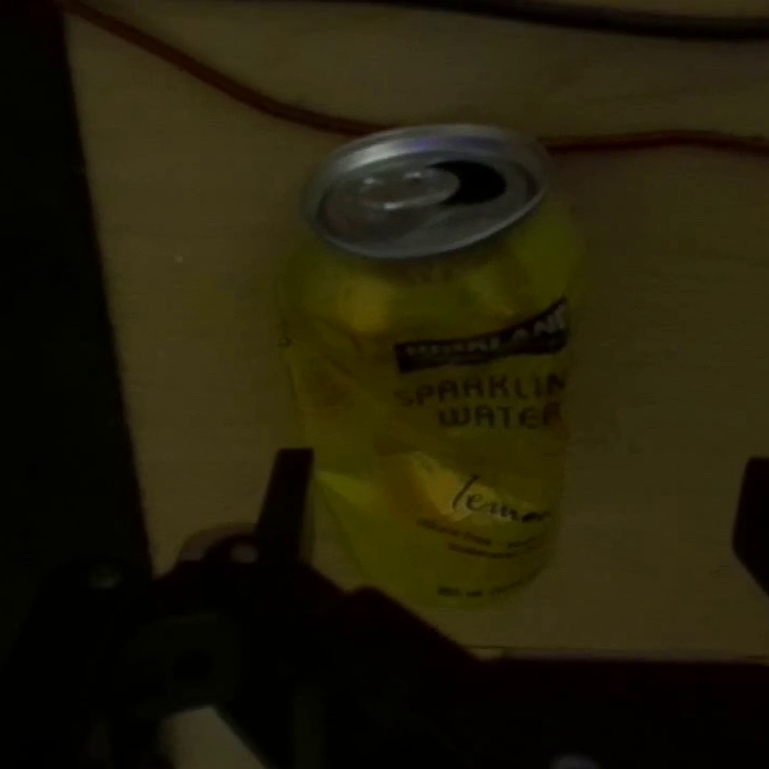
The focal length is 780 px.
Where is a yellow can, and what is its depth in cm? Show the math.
Position in the image: (430, 375)
Endpoints: (283, 355), (569, 372)
Span in the image = sqrt((569 - 283)**2 + (372 - 355)**2) = 287 px
Real span ~ 6.6 cm
Distance from the camera = focal length * real span / span in the image = 780 * 6.6 / 287 = 17.9 cm
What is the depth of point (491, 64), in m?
0.176
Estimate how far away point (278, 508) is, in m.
0.129
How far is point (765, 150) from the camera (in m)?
0.189
